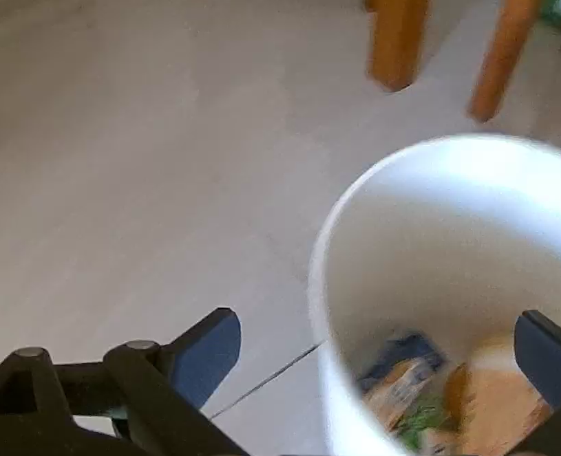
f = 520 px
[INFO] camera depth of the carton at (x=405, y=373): 426 millimeters
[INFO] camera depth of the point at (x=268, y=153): 685 millimeters
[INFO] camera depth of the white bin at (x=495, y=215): 336 millimeters
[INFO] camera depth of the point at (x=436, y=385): 427 millimeters
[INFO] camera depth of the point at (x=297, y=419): 464 millimeters
